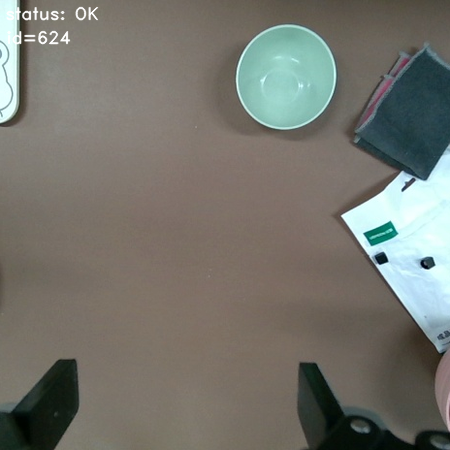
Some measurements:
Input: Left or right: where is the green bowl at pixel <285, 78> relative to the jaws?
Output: Right.
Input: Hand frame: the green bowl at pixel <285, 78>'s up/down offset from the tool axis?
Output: Up: 22.6 centimetres.
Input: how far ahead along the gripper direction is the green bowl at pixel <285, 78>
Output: Approx. 35.6 centimetres.
